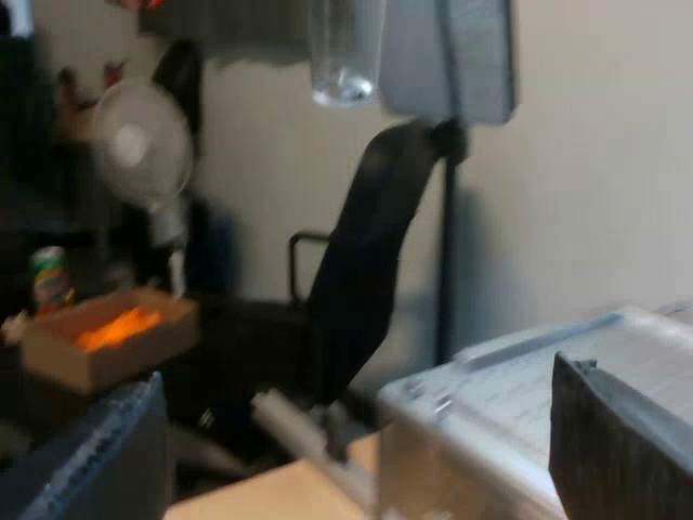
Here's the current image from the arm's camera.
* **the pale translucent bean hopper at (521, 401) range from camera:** 31.8 centimetres
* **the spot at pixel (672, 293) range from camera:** 123.6 centimetres
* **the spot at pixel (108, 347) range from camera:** 102.4 centimetres
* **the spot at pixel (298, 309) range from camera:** 128.4 centimetres
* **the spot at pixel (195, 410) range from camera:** 102.2 centimetres
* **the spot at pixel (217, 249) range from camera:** 273.1 centimetres
